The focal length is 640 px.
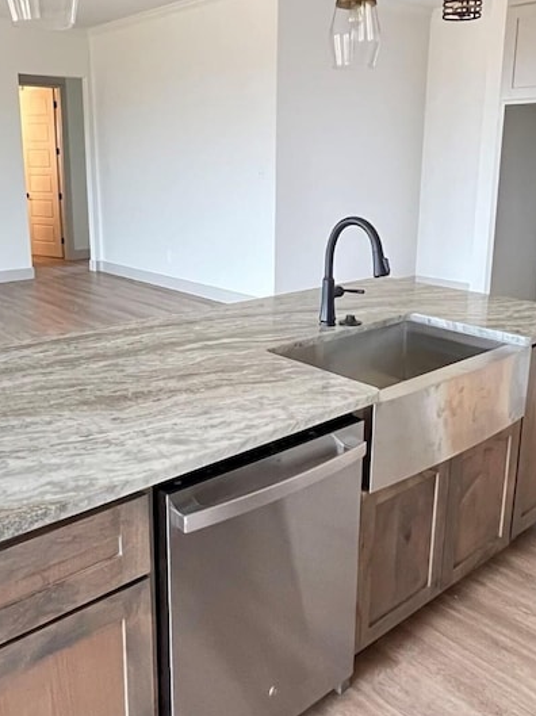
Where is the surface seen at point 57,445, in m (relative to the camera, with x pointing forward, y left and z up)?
(1.25, 0.41, -0.17)

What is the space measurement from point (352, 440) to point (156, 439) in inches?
19.8

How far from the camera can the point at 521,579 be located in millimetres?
2379

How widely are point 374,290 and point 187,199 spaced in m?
4.15

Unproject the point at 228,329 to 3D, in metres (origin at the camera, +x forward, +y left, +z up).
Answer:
(2.09, 0.13, 0.10)

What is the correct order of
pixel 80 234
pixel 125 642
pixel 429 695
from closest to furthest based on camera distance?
pixel 125 642
pixel 429 695
pixel 80 234

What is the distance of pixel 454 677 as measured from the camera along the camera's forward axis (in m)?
1.94

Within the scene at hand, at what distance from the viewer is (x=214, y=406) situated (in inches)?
57.5

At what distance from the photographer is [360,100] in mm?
5918

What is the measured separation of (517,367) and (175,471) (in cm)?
132

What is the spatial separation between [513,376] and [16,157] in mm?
6531

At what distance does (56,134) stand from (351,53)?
7233 mm

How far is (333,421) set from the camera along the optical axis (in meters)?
1.58

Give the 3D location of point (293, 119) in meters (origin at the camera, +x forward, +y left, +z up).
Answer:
(5.45, -0.22, 2.09)

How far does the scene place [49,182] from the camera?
866 cm

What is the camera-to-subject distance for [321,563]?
1596 millimetres

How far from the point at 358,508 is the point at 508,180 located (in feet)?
9.48

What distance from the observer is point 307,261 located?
5923 mm

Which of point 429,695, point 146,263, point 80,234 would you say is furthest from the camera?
point 80,234

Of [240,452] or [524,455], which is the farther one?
[524,455]

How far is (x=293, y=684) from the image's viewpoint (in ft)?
5.39

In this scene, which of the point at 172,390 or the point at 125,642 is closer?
the point at 125,642

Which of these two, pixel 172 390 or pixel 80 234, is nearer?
pixel 172 390
